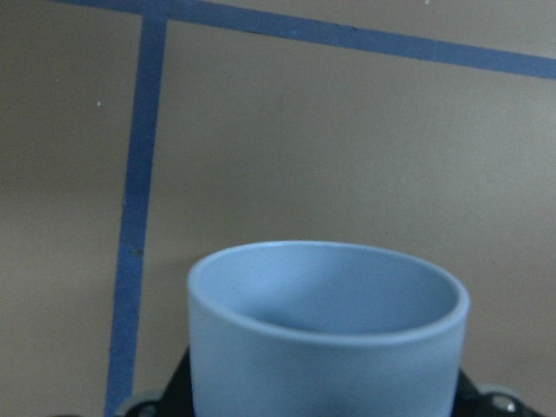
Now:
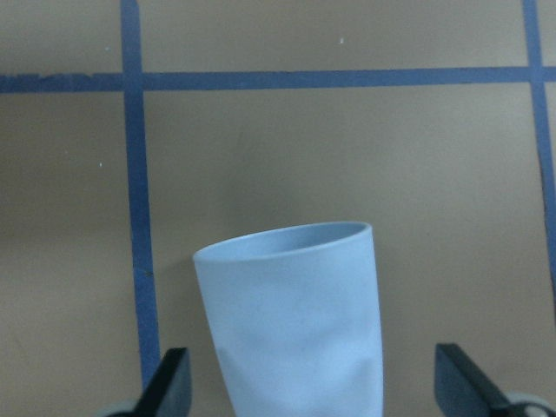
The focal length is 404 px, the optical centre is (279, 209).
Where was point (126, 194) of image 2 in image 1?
[125, 147]
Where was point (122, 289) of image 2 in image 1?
[101, 267]
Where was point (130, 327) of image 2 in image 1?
[103, 317]
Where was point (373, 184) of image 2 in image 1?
[437, 188]
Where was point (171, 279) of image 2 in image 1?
[164, 264]
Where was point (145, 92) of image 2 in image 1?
[170, 21]
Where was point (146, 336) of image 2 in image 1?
[121, 332]
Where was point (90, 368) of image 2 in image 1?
[44, 360]
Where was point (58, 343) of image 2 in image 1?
[8, 322]
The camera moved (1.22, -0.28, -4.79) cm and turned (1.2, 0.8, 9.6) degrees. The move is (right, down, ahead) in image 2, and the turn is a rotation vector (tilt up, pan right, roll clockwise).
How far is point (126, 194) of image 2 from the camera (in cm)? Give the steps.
In image 1: (125, 147)
Lens distortion: small
Without the rotation = (125, 147) rotated by (-1.2, -0.8, -9.6) degrees = (111, 182)
Shift in x = 111 - 126 = -15 px
Pixels from centre = 111 - 279 = -168 px
Depth = (focal length * move right - pixels from centre * move ahead) / shift = (404 * 1.22 - (-168) * (-4.79)) / (-15) = (492.88 - 804.72) / (-15) = -311.84 / (-15) = 20.8 cm
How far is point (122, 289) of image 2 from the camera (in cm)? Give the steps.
In image 1: (101, 267)
Lens distortion: small
Without the rotation = (101, 267) rotated by (-1.2, -0.8, -9.6) degrees = (107, 306)
Shift in y = 306 - 289 = 17 px
Pixels from centre = 306 - 209 = 97 px
Depth = (focal length * move down - pixels from centre * move ahead) / shift = (404 * (-0.28) - 97 * (-4.79)) / 17 = (-113.12 - (-464.63)) / 17 = 351.51 / 17 = 20.7 cm
